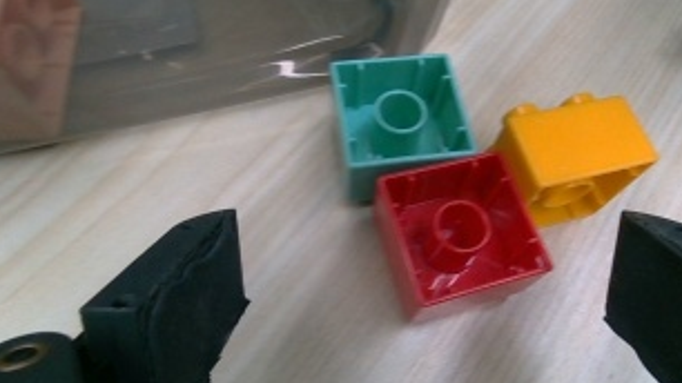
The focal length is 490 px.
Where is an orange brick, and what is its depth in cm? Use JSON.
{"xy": [576, 154], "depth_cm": 11.1}
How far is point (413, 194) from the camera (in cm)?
11.8
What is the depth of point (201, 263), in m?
0.076
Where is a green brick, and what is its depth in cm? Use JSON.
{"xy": [404, 121], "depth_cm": 13.0}
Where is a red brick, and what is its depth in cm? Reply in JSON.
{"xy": [460, 232], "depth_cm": 11.7}
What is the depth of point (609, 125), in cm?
11.5
